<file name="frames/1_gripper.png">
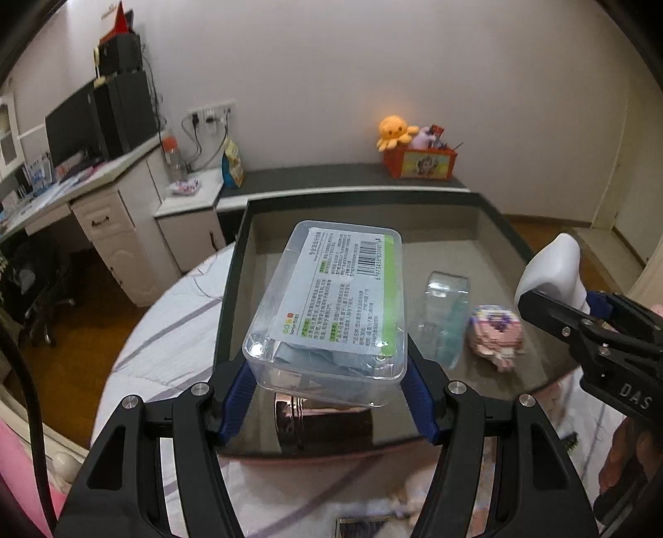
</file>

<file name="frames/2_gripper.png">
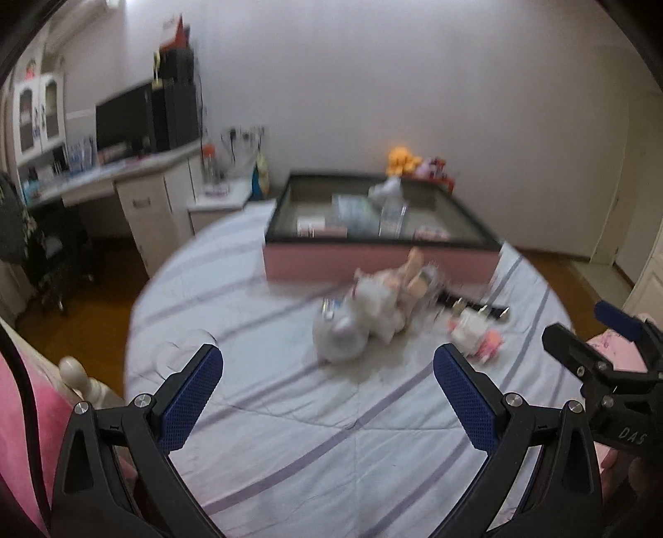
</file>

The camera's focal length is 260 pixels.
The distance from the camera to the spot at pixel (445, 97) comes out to 43.2 inches.
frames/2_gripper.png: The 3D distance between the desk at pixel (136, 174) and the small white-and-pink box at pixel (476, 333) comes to 49.1 inches.
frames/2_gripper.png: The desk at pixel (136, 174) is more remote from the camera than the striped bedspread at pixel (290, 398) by 26.2 inches.
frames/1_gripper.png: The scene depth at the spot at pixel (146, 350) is 7.2 inches.
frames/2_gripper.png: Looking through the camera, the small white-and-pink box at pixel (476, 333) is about 7.4 inches away.
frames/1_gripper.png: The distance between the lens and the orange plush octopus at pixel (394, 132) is 38.6 inches.
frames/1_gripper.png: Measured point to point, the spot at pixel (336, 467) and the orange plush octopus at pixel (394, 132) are 46.1 inches apart.
